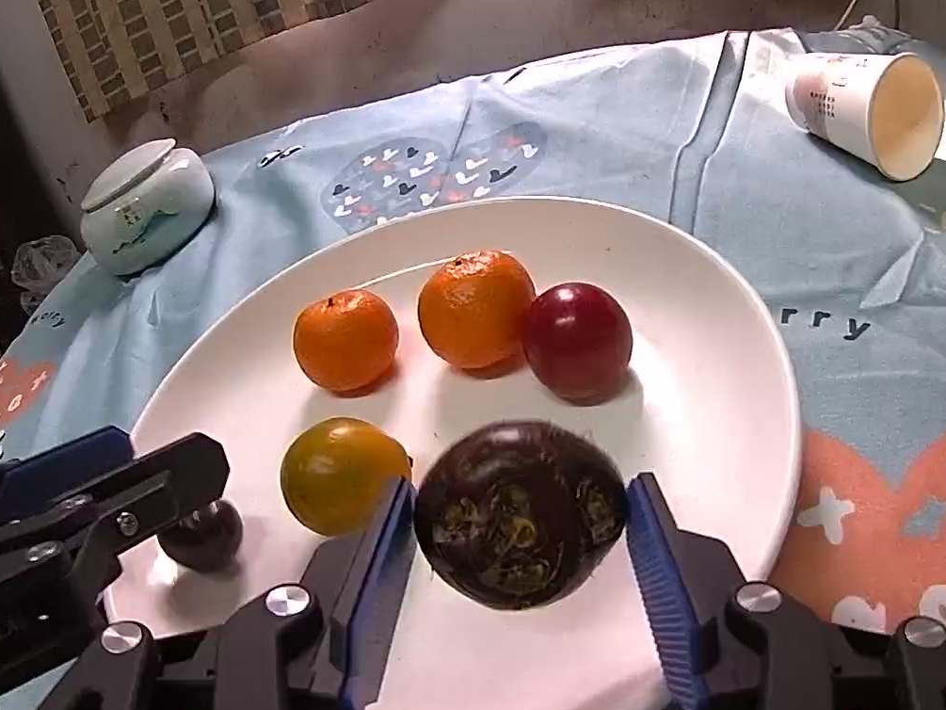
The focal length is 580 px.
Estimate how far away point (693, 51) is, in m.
0.43
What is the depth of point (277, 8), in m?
0.75
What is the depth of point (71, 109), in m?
1.03
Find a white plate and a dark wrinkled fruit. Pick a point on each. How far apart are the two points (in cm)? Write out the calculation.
White plate: pixel (492, 702), depth ~ 13.3 cm
Dark wrinkled fruit: pixel (519, 508), depth ~ 10.5 cm
Gap across the image ~ 6.5 cm
Depth gap = 13.3 - 10.5 = 2.8 cm
Straight-line distance = sqrt(gap across the image**2 + depth gap**2) = sqrt(6.5**2 + 2.8**2) = 7.1 cm
